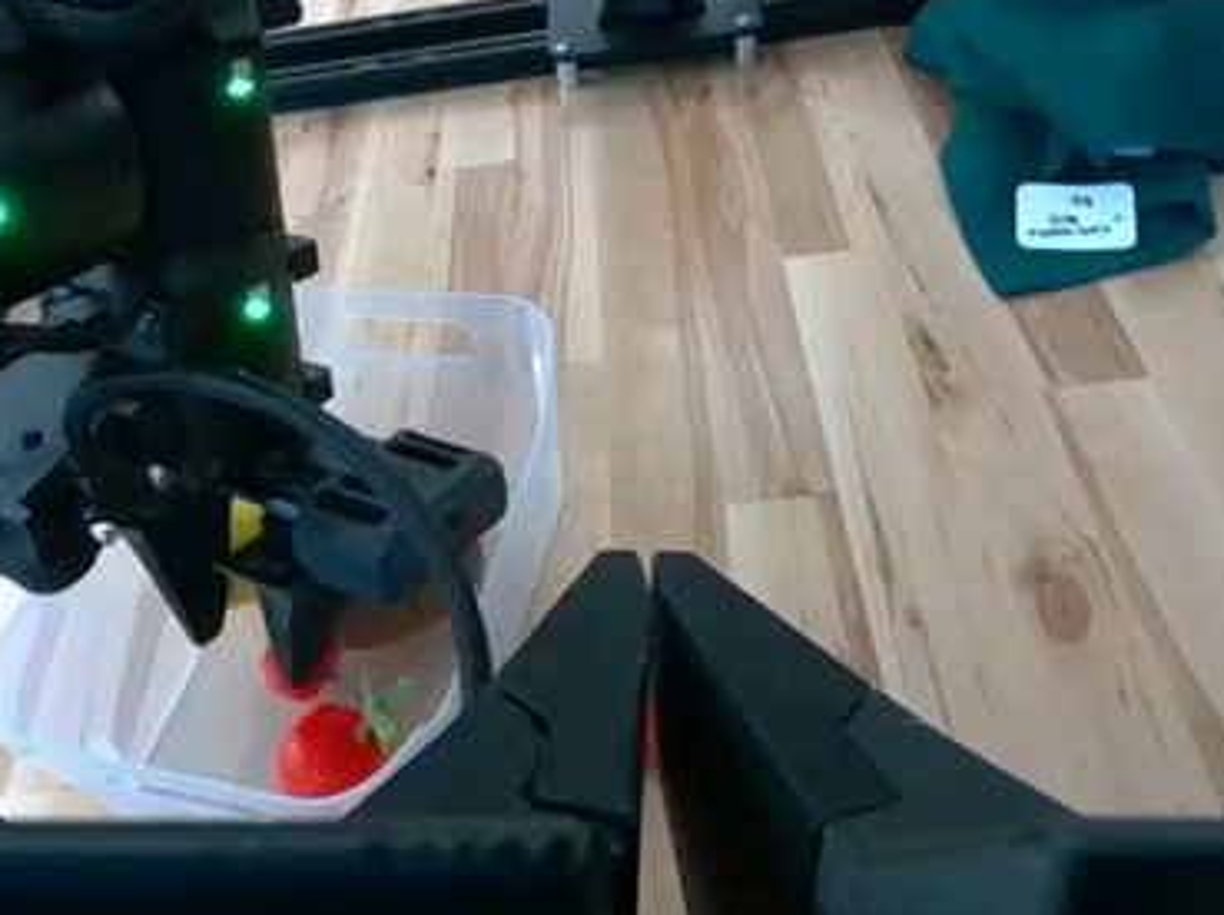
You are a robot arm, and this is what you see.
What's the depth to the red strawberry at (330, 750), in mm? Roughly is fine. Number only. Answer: 363
